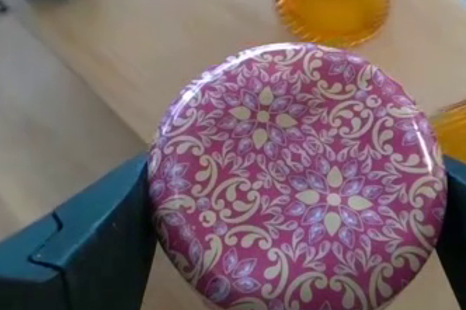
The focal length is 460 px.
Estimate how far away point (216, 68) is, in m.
0.102
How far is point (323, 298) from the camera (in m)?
0.076
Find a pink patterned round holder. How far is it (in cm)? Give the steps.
Location: (298, 178)
Endpoints: (203, 75), (390, 299)
Apparent span = √((390 − 203)² + (299 − 75)²) = 292 px
True span ≈ 5.7 cm
Depth = focal length × true span / apparent span = 460 × 5.7 / 292 = 9.0 cm
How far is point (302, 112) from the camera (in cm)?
9.4
